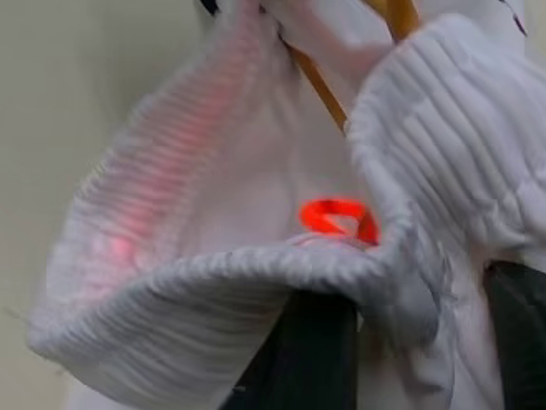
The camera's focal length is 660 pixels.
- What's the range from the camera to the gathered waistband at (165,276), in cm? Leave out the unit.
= 8.8
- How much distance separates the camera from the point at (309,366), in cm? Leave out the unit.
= 6.8
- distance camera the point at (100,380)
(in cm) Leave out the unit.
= 11.3
